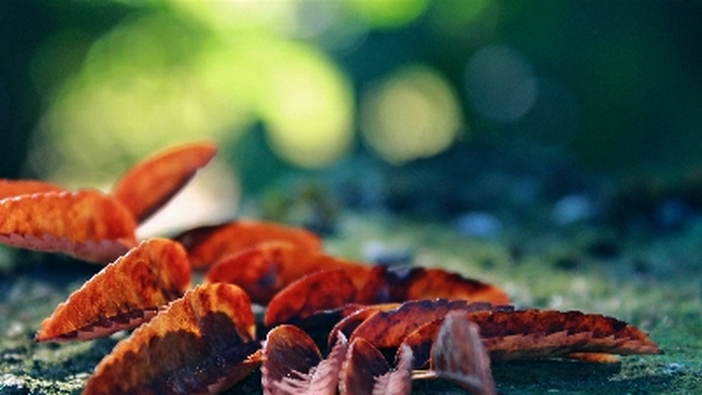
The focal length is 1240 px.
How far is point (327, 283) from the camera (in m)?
0.268
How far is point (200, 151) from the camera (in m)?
0.295
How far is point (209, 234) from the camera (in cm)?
29.9
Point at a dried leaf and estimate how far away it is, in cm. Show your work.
Position in the image: (557, 334)
Endpoints: (471, 320), (657, 346)
Apparent size = sqrt((657 - 471)^2 + (346 - 320)^2) = 188 px
Physical size: about 3.6 cm
Distance from the camera = focal length * physical size / apparent size = 1240 * 3.6 / 188 = 23.7 cm
